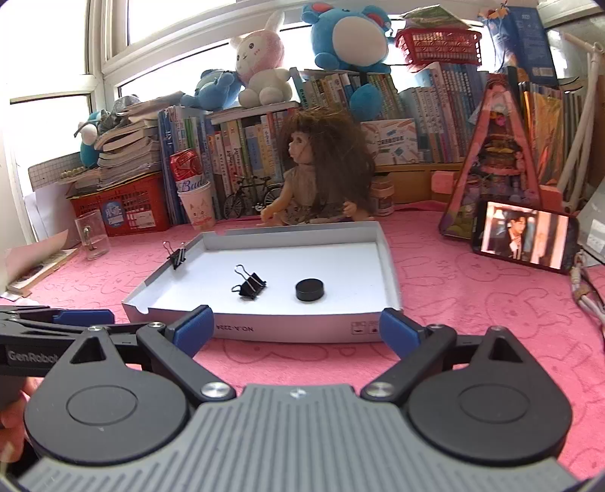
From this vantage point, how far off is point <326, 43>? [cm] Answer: About 51.8 cm.
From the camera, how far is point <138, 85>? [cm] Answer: About 78.4 cm.
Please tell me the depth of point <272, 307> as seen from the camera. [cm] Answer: About 31.0 cm.
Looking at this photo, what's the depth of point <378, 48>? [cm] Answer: About 54.3 cm.
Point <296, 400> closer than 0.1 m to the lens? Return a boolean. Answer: True
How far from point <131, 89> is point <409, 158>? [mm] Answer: About 966 mm.
